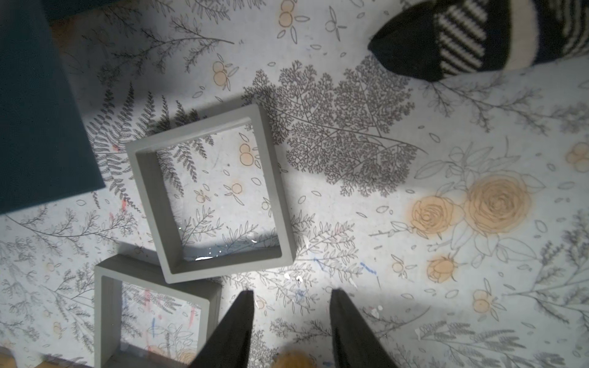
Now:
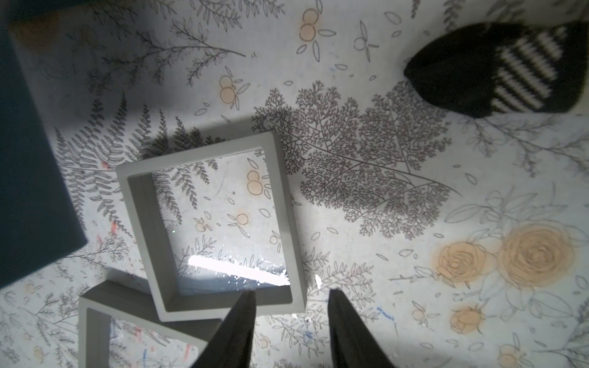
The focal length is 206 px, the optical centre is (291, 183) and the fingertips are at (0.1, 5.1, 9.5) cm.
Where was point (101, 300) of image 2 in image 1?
[113, 268]
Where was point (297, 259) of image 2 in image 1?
[286, 221]
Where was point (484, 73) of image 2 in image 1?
[429, 39]
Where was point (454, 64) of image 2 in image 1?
[403, 33]
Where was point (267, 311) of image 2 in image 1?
[260, 266]
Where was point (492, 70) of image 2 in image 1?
[434, 36]
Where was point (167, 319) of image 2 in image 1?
[173, 281]
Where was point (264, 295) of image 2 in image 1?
[257, 255]
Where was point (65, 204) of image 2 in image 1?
[87, 155]
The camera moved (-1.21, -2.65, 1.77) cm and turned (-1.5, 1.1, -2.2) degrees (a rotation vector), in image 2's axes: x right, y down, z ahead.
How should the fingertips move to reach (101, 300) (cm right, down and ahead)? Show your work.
Match in image 1: (113, 268)
Lens distortion: small
Corrected for the turn = (113, 268) rotated by (1.5, -1.1, 2.2) degrees = (105, 256)
Parallax in y = 256 - 300 = -44 px
Pixels from centre = 256 - 183 = 73 px
Depth = (focal length * move down - pixels from centre * move ahead) / parallax = (206 * (-2.65) - 73 * 1.77) / (-44) = (-545.9 - 129.21) / (-44) = -675.11 / (-44) = 15.3 cm
Right of the camera ~ -14.2 cm
Down from the camera ~ 8.1 cm
Offset = (right, down, depth) - fingertips = (-14.2, 8.1, 15.3) - (0.1, 5.1, 9.5) = (-14.3, 3.0, 5.8) cm
Between the fingers? no
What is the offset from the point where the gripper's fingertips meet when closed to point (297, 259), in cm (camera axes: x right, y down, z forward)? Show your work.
Match in image 1: (286, 221)
Lens distortion: small
Corrected for the turn = (286, 221) rotated by (1.5, -1.1, 2.2) degrees = (281, 215)
Parallax in y = 215 - 259 = -44 px
Pixels from centre = 215 - 183 = 32 px
Depth = (focal length * move down - pixels from centre * move ahead) / parallax = (206 * (-2.65) - 32 * 1.77) / (-44) = (-545.9 - 56.64) / (-44) = -602.54 / (-44) = 13.7 cm
Right of the camera ~ 0.4 cm
Down from the camera ~ 4.7 cm
Offset = (right, down, depth) - fingertips = (0.4, 4.7, 13.7) - (0.1, 5.1, 9.5) = (0.3, -0.4, 4.2) cm
Between the fingers? no
